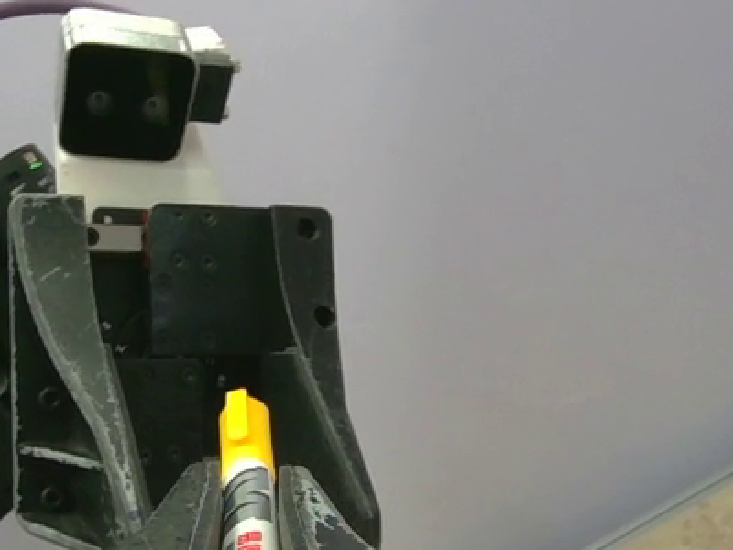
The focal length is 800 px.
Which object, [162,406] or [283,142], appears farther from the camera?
[283,142]

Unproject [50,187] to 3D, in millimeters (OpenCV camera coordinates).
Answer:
(-128, -36, 313)

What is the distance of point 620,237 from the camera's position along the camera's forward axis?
802 mm

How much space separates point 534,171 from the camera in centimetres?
76.6

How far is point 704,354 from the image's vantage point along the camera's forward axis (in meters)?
0.850

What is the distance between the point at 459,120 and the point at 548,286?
18.2cm

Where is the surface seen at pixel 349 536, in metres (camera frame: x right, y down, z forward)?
(-0.002, 0.035, 0.104)

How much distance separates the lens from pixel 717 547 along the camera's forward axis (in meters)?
0.733

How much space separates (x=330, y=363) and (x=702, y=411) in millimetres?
725

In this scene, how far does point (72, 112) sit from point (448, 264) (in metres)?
0.538

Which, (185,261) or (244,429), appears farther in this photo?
(185,261)

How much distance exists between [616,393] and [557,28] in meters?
0.356

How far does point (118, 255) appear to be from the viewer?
0.255m

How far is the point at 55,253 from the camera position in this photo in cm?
22.5

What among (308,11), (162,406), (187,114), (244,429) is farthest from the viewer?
(308,11)

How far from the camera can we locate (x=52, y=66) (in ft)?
2.086

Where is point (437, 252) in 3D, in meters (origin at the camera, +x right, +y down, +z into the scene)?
(0.062, -0.020, 0.754)

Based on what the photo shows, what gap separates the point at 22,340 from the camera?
0.229m

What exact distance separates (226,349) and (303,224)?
5.0cm

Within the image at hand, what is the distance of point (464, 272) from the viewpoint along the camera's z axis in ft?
2.510

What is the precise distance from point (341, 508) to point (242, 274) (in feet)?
0.302

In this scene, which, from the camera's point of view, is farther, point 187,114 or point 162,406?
point 187,114

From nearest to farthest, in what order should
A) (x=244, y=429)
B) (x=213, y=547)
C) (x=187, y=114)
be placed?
(x=213, y=547) → (x=244, y=429) → (x=187, y=114)
